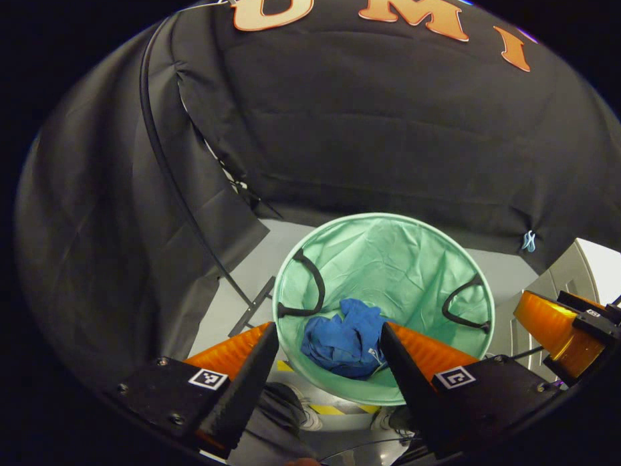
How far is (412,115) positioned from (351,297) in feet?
2.38

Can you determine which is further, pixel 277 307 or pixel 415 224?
pixel 415 224

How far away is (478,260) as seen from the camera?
895 millimetres

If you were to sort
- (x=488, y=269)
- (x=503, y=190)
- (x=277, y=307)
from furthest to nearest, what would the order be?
1. (x=488, y=269)
2. (x=503, y=190)
3. (x=277, y=307)

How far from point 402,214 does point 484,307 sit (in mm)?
745

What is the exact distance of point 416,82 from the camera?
18.12 inches

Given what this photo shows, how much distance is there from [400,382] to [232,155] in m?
1.06

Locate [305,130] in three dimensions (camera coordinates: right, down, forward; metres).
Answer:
(-0.027, -0.444, 0.729)

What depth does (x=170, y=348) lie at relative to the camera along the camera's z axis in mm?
594

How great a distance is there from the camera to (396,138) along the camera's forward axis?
2.180 feet

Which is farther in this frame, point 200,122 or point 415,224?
point 200,122

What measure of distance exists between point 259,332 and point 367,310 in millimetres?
512

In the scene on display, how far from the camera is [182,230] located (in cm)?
77.8

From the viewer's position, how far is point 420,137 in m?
0.63

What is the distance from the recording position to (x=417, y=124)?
59.3 cm

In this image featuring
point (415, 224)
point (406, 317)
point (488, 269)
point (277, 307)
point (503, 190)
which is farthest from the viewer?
point (488, 269)

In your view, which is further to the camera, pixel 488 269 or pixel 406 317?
pixel 488 269

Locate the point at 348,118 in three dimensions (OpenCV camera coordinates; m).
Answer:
(0.124, -0.464, 0.648)

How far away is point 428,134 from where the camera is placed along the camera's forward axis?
607mm

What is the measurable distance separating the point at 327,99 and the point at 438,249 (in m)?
0.64

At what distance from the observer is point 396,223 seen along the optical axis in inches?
16.53

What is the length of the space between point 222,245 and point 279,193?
1.303 feet

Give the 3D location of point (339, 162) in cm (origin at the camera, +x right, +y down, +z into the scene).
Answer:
(11.4, -32.2, 81.4)
